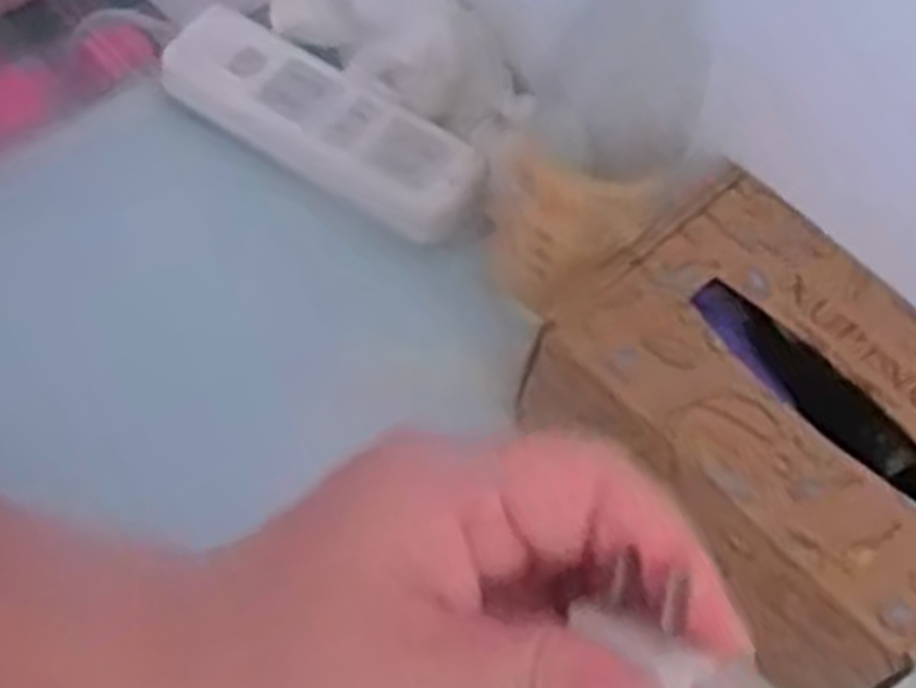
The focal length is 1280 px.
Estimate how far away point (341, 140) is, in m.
0.636
